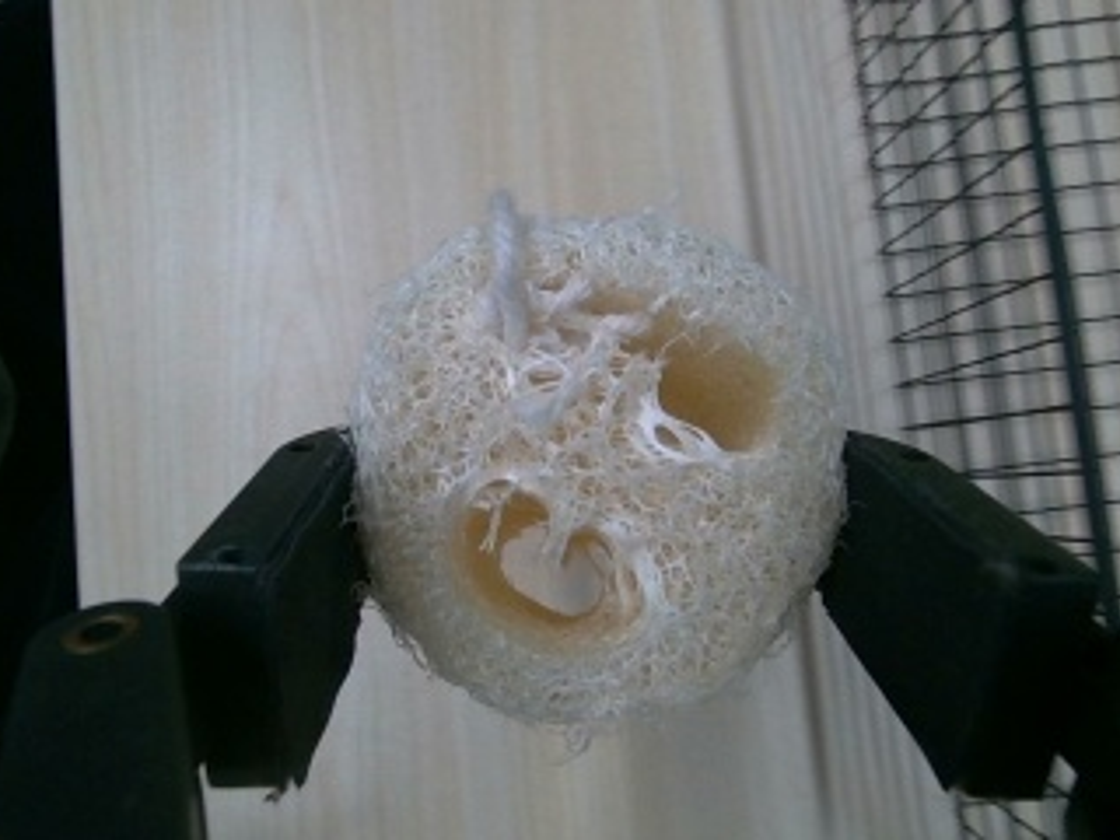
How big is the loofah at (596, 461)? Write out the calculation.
Real span ≈ 5.8 cm
Opposite edges: (566, 721), (626, 217)
Apparent span = √((626 − 566)² + (721 − 217)²) = 508 px
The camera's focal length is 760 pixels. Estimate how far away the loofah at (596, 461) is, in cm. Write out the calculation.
Depth = focal length × real span / apparent span = 760 × 5.8 / 508 = 8.7 cm
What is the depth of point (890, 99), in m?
0.229
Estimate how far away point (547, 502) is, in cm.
8.3
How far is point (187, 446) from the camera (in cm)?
22.7
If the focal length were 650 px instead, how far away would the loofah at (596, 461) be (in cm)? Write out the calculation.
Depth = focal length × real span / apparent span = 650 × 5.8 / 508 = 7.4 cm
